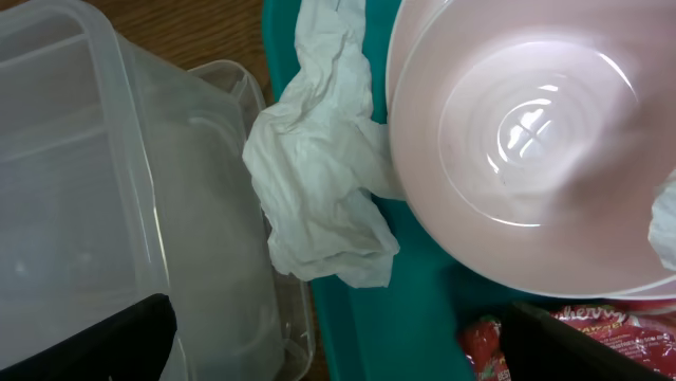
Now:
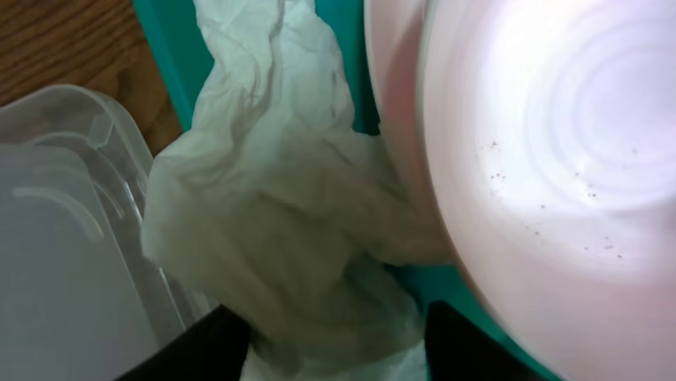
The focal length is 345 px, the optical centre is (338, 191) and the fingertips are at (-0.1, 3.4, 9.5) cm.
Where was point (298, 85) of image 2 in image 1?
[343, 89]
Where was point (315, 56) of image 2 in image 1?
[356, 75]
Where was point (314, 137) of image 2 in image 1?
[347, 119]
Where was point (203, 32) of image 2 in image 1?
[297, 51]
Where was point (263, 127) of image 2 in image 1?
[320, 108]
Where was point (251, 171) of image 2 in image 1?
[309, 131]
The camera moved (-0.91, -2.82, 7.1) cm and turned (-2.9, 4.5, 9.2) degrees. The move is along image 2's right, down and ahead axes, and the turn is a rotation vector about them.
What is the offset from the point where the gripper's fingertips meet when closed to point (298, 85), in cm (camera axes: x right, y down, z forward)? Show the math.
Match in image 1: (343, 89)
Lens distortion: small, but the shift is too small to rely on once the turn is undone
Depth by eye ≈ 9.5 cm
Right of the camera = (x - centre x) * depth / focal length = (298 - 338) * 9.5 / 345 = -1.1 cm
Down from the camera = (y - centre y) * depth / focal length = (85 - 191) * 9.5 / 345 = -2.9 cm
From the fingertips = (right, down, depth) - fingertips = (-1.1, -2.9, 9.5) - (-0.1, 3.4, 9.5) = (-1.0, -6.3, 0.0) cm
Would the fingertips close on that exact spot? no
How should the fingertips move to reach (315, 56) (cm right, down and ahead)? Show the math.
Match in image 1: (356, 75)
Lens distortion: small
Corrected for the turn = (356, 75) rotated by (2.9, -4.5, -9.2) degrees = (309, 56)
Disparity in x = 309 - 315 = -6 px, too small to triangulate
Depth by eye ≈ 9.6 cm
Right of the camera = (x - centre x) * depth / focal length = (315 - 338) * 9.6 / 345 = -0.6 cm
Down from the camera = (y - centre y) * depth / focal length = (56 - 191) * 9.6 / 345 = -3.8 cm
From the fingertips = (right, down, depth) - fingertips = (-0.6, -3.8, 9.6) - (-0.1, 3.4, 9.5) = (-0.5, -7.2, 0.1) cm
Would the fingertips close on that exact spot? no
